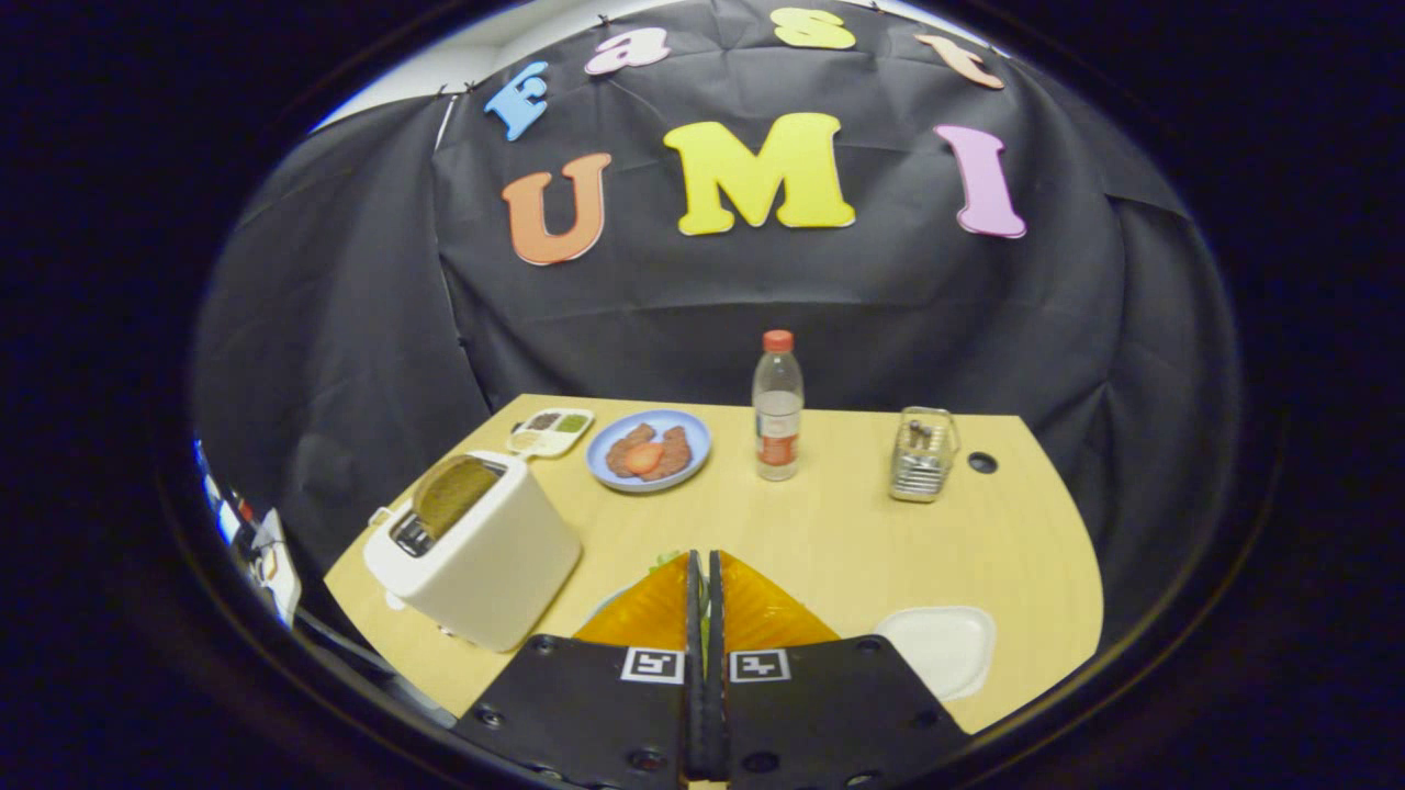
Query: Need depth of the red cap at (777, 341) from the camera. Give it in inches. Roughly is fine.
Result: Around 16 in
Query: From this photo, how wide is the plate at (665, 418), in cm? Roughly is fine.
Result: Around 21 cm
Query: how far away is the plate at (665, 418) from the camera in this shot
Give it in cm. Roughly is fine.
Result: Around 65 cm
